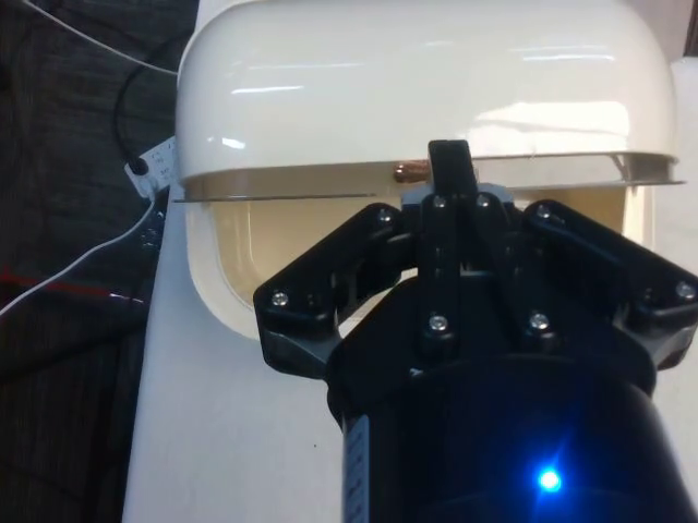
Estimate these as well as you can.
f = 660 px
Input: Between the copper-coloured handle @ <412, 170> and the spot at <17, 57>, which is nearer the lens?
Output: copper-coloured handle @ <412, 170>
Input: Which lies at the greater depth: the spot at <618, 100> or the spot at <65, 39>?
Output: spot at <65, 39>
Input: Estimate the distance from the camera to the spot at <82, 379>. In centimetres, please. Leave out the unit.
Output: 148.6
